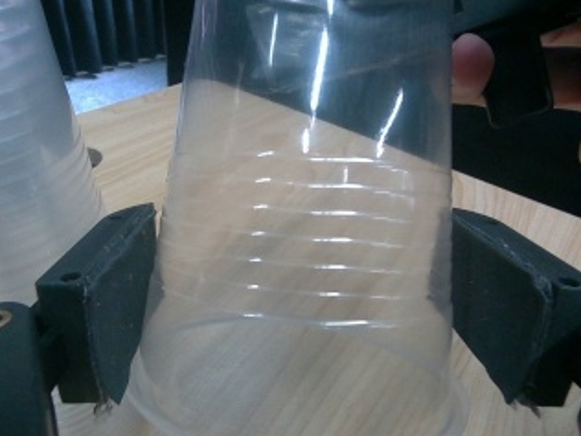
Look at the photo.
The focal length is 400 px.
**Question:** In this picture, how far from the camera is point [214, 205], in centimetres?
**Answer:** 8.6 cm

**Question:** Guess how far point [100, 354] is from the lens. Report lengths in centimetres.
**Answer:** 7.0 cm

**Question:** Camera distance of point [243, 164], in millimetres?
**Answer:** 86 mm

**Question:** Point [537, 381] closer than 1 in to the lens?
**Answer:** no

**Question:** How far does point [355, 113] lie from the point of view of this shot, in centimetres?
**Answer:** 8.5 cm

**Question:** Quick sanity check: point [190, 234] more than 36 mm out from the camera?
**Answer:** yes

